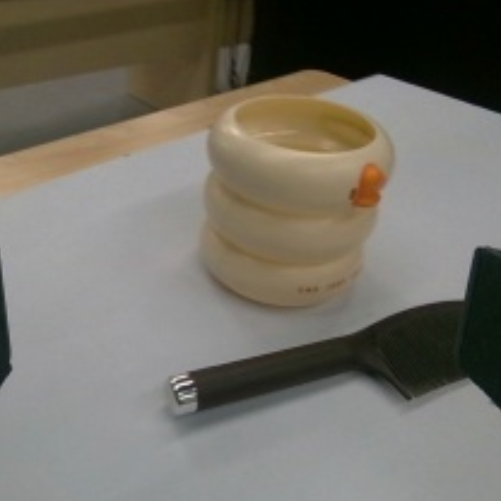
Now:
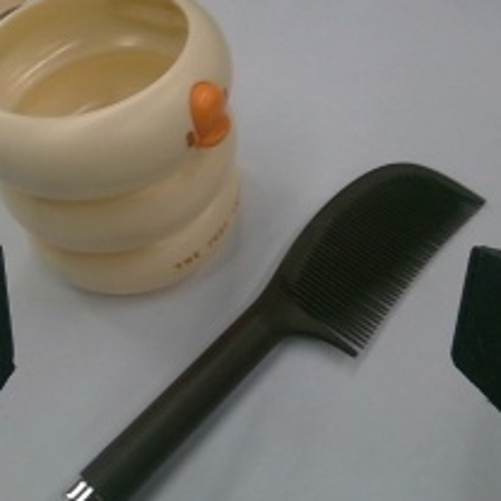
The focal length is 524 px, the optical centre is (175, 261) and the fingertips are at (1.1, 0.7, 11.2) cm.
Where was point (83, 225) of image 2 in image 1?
[251, 225]
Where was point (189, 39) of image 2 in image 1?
[373, 142]
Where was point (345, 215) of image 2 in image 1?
[432, 317]
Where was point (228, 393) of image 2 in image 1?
[304, 380]
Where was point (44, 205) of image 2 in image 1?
[231, 199]
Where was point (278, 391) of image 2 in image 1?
[339, 401]
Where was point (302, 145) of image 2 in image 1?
[415, 269]
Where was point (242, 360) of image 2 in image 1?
[323, 362]
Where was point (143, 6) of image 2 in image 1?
[344, 125]
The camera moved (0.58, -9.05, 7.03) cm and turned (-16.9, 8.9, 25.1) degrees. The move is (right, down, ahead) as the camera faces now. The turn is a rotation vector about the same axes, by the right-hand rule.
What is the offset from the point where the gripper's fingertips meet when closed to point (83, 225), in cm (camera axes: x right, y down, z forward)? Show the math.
Same point in image 1: (251, 225)
Lens distortion: small
Corrected for the turn = (251, 225) rotated by (16.9, -8.9, -25.1) degrees = (115, 54)
Shift in y = 54 - 225 = -171 px
Pixels from centre = 54 - 261 = -207 px
Depth = (focal length * move down - pixels from centre * move ahead) / shift = (524 * (-9.05) - (-207) * 7.03) / (-171) = (-4742.2 - (-1455.21)) / (-171) = -3286.99 / (-171) = 19.2 cm
Right of the camera = (x - centre x) * depth / focal length = (83 - 175) * 19.2 / 524 = -3.4 cm
Down from the camera = (y - centre y) * depth / focal length = (225 - 261) * 19.2 / 524 = -1.3 cm
From the fingertips = (right, down, depth) - fingertips = (-3.4, -1.3, 19.2) - (1.1, 0.7, 11.2) = (-4.5, -2.0, 8.0) cm
Between the fingers? no
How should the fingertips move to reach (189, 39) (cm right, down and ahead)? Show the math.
Same point in image 1: (373, 142)
Lens distortion: small
Corrected for the turn = (373, 142) rotated by (16.9, -8.9, -25.1) degrees = (197, -91)
Shift in y = -91 - 39 = -130 px
Pixels from centre = -91 - 261 = -352 px
Depth = (focal length * move down - pixels from centre * move ahead) / shift = (524 * (-9.05) - (-352) * 7.03) / (-130) = (-4742.2 - (-2474.56)) / (-130) = -2267.64 / (-130) = 17.4 cm
Right of the camera = (x - centre x) * depth / focal length = (189 - 175) * 17.4 / 524 = 0.5 cm
Down from the camera = (y - centre y) * depth / focal length = (39 - 261) * 17.4 / 524 = -7.4 cm
From the fingertips = (right, down, depth) - fingertips = (0.5, -7.4, 17.4) - (1.1, 0.7, 11.2) = (-0.6, -8.1, 6.2) cm
Between the fingers? no
